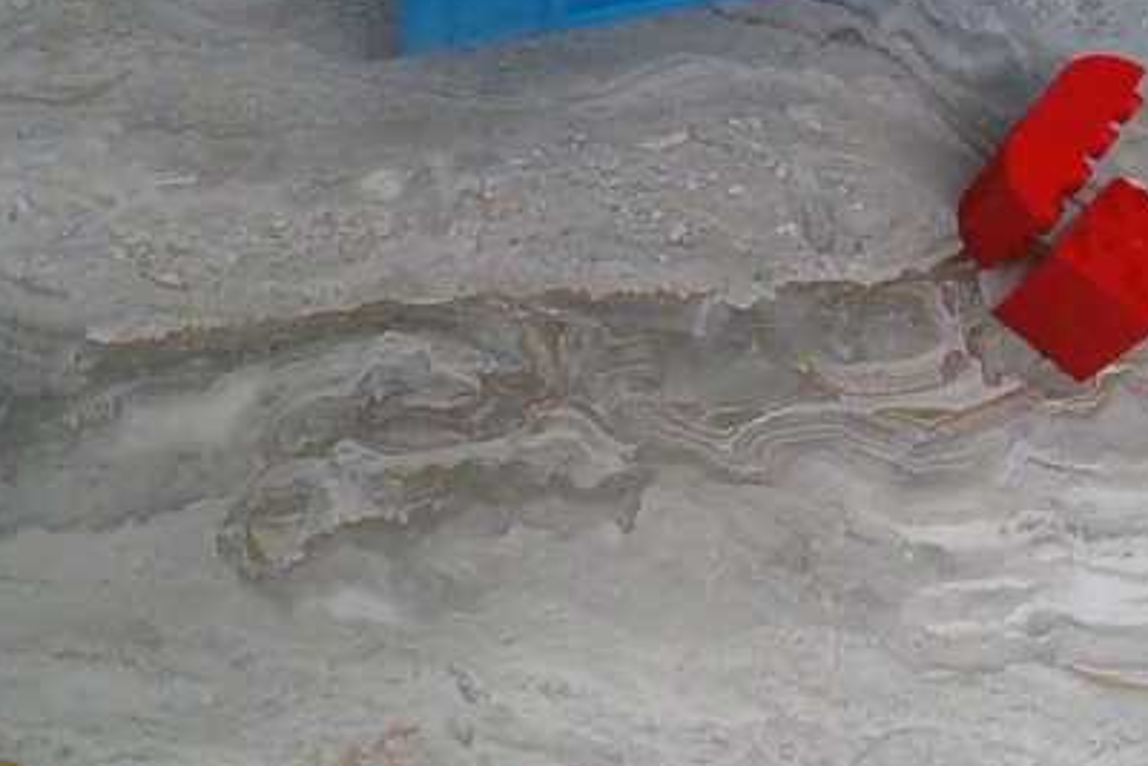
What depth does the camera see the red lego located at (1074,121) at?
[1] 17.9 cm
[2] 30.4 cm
2
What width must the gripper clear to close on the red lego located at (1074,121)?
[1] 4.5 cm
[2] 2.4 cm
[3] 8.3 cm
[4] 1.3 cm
2
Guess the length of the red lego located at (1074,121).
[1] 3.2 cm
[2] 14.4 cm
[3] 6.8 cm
3
